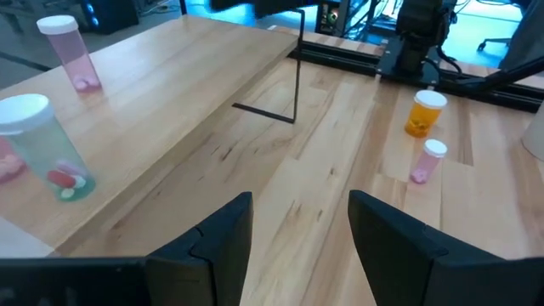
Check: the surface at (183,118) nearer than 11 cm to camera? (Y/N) N
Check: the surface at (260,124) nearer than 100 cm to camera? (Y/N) Y
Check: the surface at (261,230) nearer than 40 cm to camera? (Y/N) Y
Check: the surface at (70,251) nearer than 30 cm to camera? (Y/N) Y
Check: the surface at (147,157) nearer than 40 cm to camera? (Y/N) Y
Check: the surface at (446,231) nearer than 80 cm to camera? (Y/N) Y
